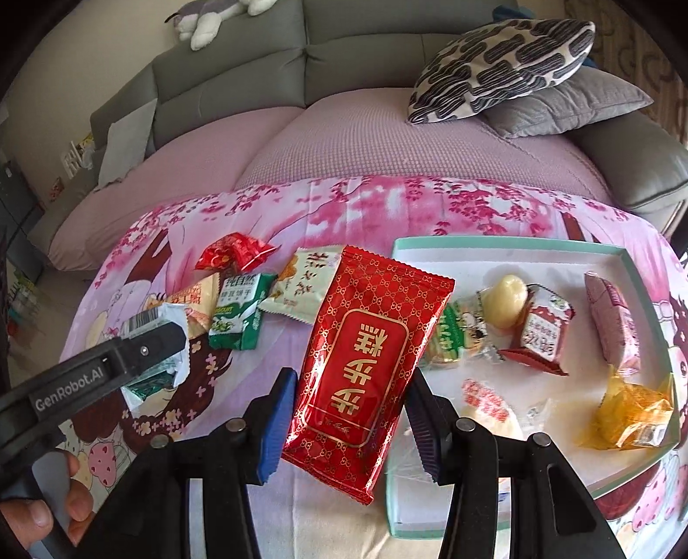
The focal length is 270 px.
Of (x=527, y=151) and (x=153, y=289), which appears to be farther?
(x=527, y=151)

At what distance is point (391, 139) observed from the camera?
407 mm

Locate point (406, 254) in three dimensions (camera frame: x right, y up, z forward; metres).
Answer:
(0.058, 0.024, 0.247)

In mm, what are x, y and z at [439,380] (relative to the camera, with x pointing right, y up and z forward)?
(71, -74, 180)

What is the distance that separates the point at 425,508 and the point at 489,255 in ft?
0.738

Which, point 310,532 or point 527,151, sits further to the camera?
point 527,151

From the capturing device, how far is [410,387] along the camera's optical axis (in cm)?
10.2

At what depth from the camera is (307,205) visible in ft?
1.103

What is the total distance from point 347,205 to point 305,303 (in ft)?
0.481

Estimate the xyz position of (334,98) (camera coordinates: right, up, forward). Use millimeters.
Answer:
(-29, 558, 690)

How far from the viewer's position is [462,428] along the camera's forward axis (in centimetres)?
6.7

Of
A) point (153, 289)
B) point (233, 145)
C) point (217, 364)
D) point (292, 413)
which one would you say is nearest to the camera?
point (292, 413)

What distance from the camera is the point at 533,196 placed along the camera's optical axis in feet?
0.923

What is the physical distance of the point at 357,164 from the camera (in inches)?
15.54

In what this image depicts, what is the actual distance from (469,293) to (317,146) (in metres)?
0.372

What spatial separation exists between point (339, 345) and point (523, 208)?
29.7 cm

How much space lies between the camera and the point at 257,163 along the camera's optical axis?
483 mm

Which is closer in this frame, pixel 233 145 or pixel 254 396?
pixel 254 396

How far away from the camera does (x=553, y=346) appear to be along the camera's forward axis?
0.497ft

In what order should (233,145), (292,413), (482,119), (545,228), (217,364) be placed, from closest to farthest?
(292,413), (217,364), (545,228), (482,119), (233,145)

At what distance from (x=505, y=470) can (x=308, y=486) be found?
15.2 cm

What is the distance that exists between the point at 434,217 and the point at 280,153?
0.336 m

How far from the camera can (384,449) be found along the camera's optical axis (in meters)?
0.096
